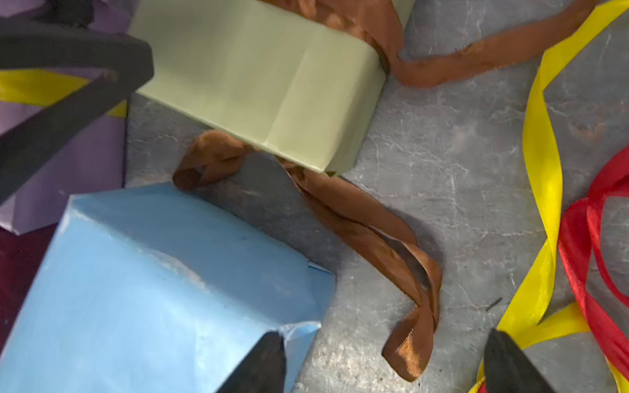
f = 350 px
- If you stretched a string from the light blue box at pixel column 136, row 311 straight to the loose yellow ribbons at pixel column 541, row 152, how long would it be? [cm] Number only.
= 23.3
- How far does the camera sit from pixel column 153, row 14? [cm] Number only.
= 20.2
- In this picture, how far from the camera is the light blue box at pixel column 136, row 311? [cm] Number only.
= 19.6
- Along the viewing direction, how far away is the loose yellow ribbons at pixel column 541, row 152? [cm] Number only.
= 19.3
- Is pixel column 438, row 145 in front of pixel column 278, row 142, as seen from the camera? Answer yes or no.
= no
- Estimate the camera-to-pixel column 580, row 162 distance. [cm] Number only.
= 19.3
